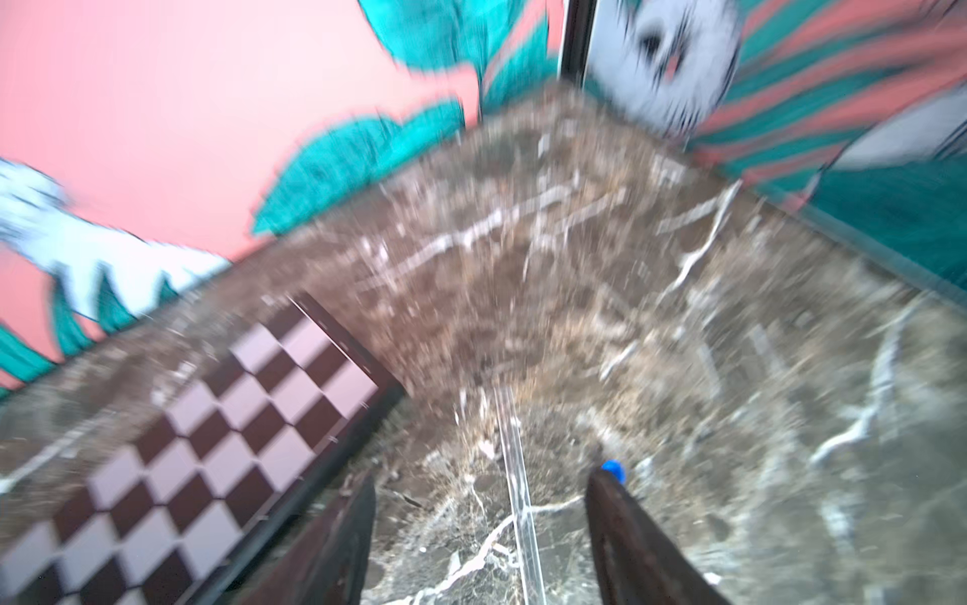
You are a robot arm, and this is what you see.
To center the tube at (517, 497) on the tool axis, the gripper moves 3 cm right and 16 cm down.
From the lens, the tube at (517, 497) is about 26 cm away.
